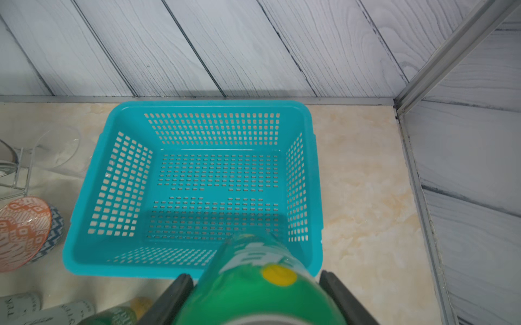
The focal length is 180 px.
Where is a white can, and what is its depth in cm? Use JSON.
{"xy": [67, 314], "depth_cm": 26.5}
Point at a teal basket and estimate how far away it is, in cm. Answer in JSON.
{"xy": [203, 171], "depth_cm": 38.8}
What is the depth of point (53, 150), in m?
0.420
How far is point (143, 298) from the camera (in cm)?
30.1
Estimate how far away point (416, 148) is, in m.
0.399
